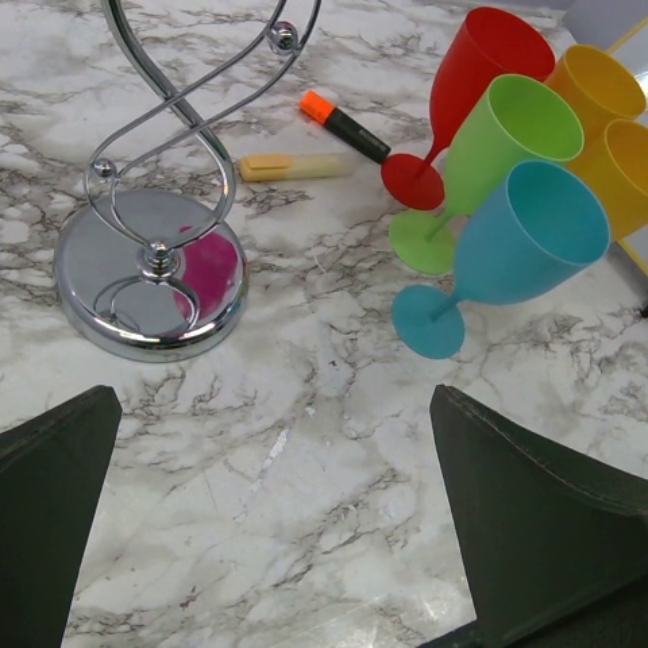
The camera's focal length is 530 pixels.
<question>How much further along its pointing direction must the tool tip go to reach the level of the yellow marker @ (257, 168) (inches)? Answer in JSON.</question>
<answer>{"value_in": 13}</answer>
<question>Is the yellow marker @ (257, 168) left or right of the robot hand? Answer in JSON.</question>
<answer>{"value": "left"}</answer>
